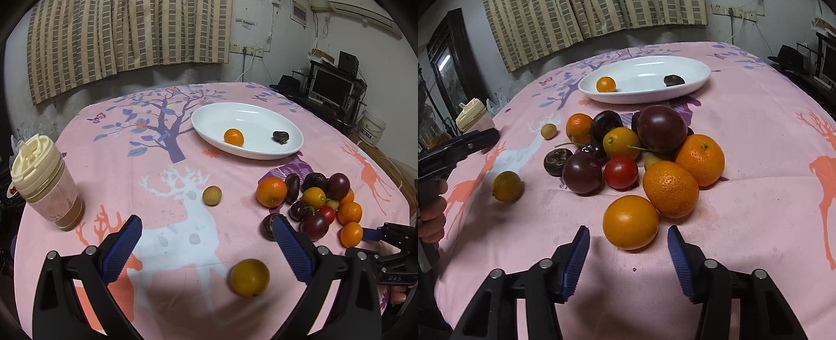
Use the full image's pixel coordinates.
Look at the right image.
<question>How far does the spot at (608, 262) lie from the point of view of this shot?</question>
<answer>about 12 centimetres</answer>
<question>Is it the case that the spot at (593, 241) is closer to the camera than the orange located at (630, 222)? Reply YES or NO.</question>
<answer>NO</answer>
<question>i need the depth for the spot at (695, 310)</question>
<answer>about 8 centimetres</answer>
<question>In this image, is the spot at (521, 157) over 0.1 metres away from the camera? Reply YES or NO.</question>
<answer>YES</answer>
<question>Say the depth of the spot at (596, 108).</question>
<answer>about 29 centimetres</answer>
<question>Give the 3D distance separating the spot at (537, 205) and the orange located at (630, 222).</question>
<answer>about 12 centimetres</answer>
